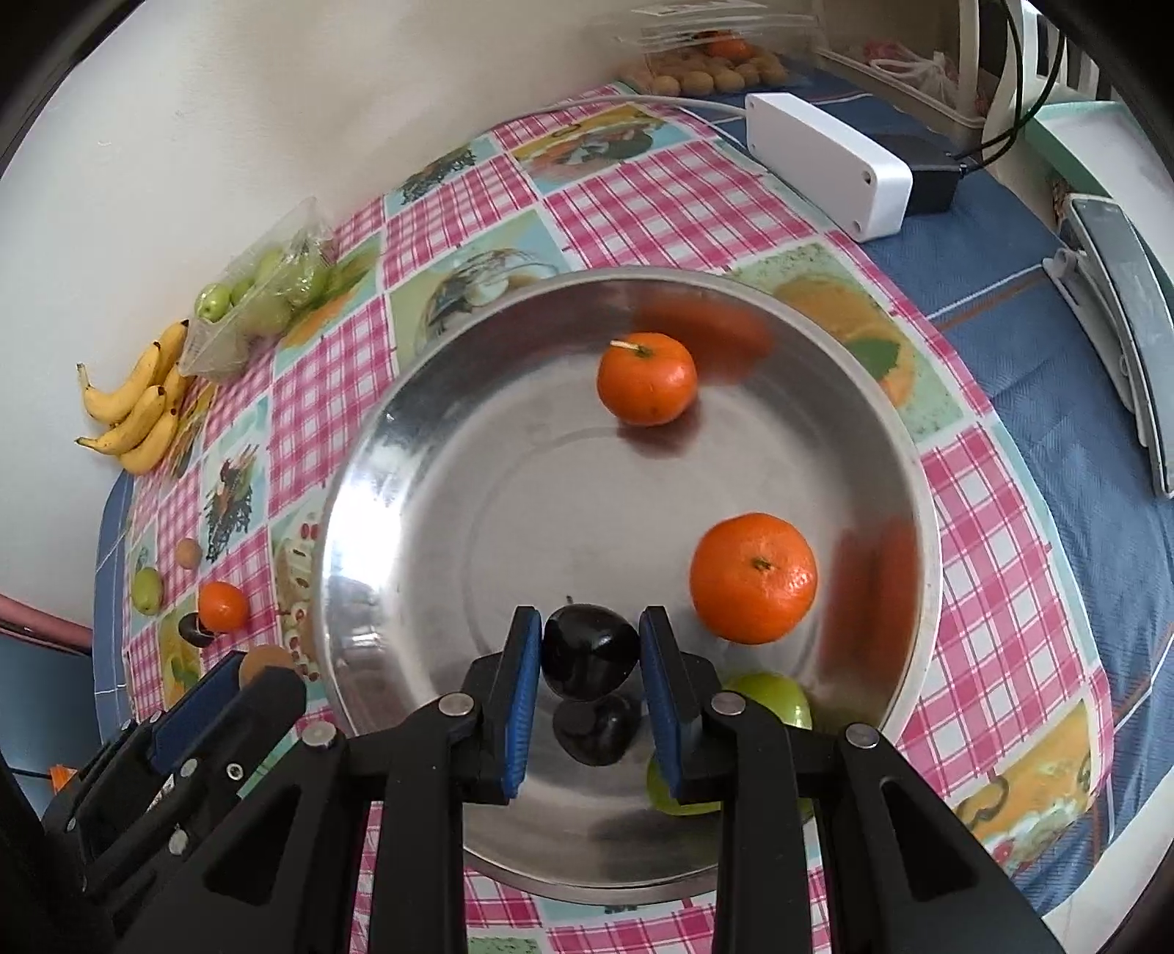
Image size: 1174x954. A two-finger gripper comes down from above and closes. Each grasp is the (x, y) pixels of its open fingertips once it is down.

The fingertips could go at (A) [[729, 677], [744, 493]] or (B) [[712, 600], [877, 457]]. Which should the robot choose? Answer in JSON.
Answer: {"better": "A", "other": "finger_hits_object"}

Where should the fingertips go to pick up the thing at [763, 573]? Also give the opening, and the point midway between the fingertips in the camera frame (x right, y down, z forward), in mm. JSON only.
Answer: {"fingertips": [[667, 547], [831, 620]], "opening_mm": 61, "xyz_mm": [53, 26, 137]}

